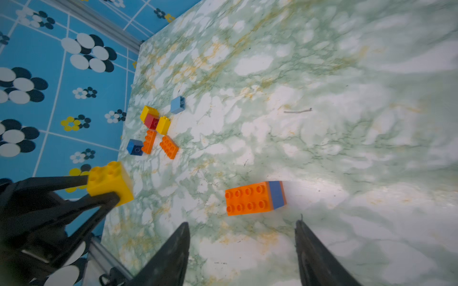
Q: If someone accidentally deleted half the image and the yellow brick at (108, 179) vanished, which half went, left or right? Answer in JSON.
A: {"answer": "left"}
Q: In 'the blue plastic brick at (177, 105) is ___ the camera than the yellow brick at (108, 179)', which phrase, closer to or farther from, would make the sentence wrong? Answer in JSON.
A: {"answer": "closer to"}
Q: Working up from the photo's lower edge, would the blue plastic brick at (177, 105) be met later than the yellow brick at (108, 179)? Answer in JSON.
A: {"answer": "yes"}
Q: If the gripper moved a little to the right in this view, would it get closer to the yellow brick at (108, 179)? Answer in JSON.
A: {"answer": "no"}
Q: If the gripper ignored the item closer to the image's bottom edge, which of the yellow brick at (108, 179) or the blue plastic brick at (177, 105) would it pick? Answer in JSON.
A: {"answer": "the blue plastic brick"}
